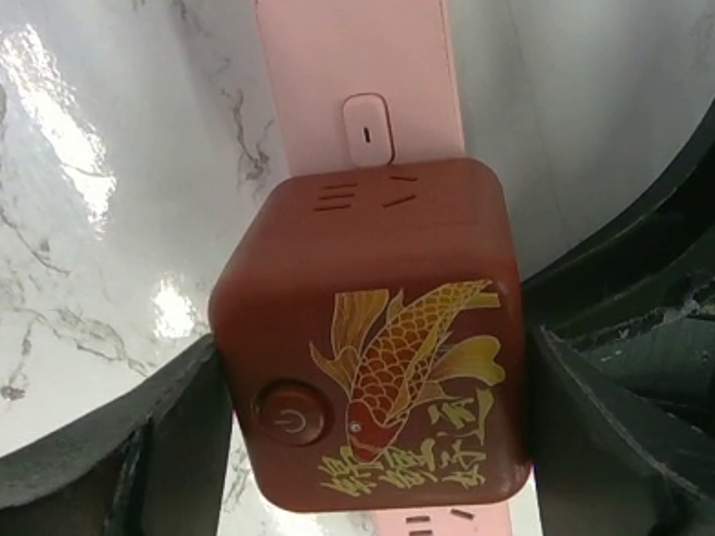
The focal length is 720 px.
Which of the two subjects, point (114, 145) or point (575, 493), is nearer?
point (575, 493)

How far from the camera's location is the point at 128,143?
19.1cm

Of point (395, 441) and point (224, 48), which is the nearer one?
point (395, 441)

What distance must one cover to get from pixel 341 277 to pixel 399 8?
0.216 feet

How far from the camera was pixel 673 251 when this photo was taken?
0.196m

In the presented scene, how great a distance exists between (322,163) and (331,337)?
57 millimetres

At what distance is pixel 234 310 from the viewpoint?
129 mm

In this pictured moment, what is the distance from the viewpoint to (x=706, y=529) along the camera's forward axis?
2.53 inches

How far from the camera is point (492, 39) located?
19.9 centimetres

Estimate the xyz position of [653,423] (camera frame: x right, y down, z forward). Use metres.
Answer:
(0.040, 0.021, 0.094)

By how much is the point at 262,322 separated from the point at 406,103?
0.211ft

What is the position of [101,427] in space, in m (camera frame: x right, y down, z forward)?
(-0.034, 0.021, 0.096)

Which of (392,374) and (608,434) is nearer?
(608,434)

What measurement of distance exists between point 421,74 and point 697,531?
0.117 metres

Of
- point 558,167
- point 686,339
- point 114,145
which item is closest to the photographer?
point 686,339

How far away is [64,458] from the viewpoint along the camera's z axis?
8.5 cm

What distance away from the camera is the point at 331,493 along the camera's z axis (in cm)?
14.2

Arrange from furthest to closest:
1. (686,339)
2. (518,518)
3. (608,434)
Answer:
(518,518)
(686,339)
(608,434)

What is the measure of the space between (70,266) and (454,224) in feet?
0.387

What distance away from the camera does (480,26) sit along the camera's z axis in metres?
0.197

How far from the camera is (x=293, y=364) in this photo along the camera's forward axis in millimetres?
131

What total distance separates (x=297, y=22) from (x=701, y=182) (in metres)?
0.114

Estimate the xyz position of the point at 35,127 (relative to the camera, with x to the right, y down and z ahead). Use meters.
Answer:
(-0.082, -0.036, 0.184)
